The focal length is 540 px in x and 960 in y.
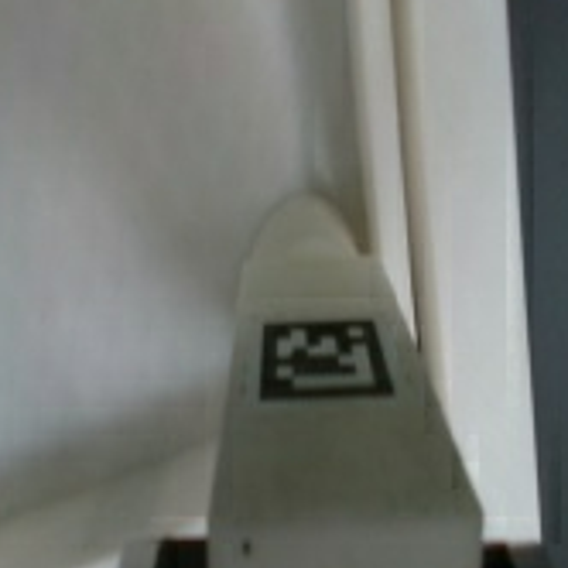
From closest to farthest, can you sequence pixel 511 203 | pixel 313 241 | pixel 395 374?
pixel 395 374, pixel 511 203, pixel 313 241

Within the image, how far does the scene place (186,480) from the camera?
164mm

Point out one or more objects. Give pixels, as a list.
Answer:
- held leg (323,429)

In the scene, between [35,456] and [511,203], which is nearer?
[511,203]

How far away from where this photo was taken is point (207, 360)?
0.16 metres

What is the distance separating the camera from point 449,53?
117 mm

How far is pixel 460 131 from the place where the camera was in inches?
4.74

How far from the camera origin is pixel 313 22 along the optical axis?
0.467ft

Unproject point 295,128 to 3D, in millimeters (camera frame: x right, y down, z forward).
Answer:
(3, -24, 147)

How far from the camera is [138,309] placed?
15.5 centimetres

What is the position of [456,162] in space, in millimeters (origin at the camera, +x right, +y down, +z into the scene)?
(39, -15, 122)

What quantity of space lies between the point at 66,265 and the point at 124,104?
0.03 meters

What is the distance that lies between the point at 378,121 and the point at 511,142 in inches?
1.18

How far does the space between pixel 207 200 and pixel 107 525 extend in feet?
0.21

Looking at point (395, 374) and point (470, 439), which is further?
point (470, 439)

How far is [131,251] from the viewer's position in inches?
5.99

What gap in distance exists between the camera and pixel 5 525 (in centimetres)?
16.6

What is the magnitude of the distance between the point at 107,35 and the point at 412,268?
85 mm
